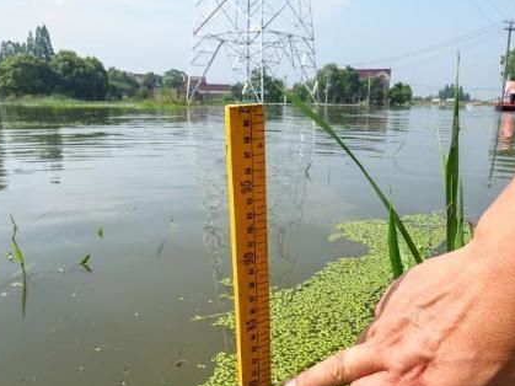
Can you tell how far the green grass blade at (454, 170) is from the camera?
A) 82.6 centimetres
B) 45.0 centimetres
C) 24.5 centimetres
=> B
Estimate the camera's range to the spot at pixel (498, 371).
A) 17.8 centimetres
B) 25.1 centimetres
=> B
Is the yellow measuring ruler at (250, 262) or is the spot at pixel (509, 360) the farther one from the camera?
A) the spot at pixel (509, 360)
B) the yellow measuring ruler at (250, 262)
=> B
